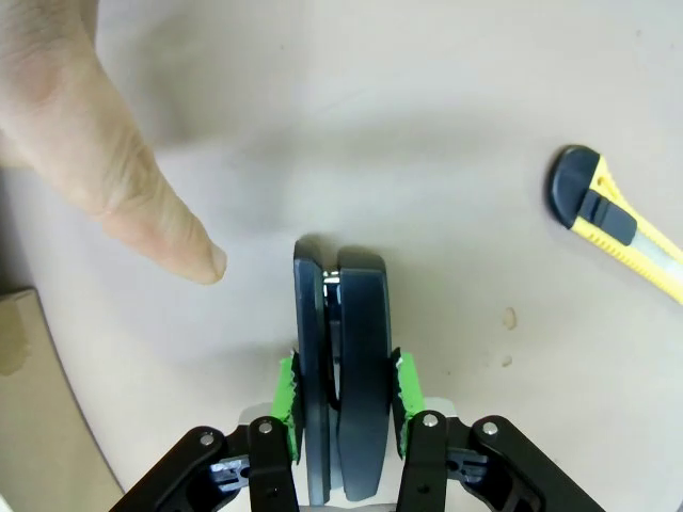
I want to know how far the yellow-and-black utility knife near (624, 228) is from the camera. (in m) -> It's 0.146 m away.
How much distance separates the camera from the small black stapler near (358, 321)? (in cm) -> Looks like 14.0 cm.
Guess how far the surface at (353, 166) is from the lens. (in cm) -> The surface at (353, 166) sits about 15.4 cm away.
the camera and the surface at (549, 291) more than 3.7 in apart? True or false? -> True
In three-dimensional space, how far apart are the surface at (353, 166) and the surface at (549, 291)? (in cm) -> Just about 10.8 cm.
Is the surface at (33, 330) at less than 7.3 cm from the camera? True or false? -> False
